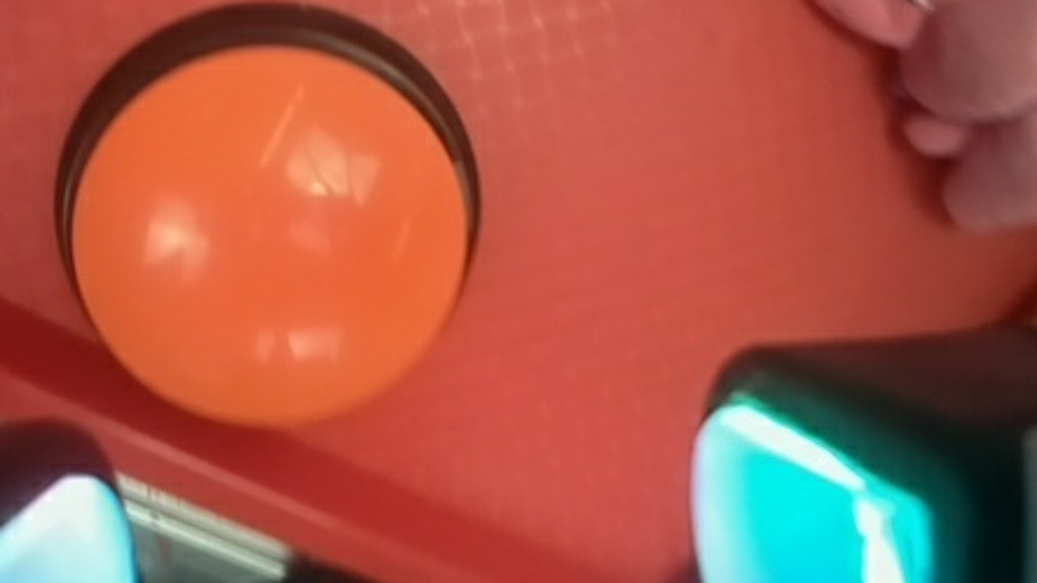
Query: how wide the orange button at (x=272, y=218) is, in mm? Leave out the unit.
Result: 68
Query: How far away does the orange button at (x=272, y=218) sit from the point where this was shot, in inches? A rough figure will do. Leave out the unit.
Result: 5
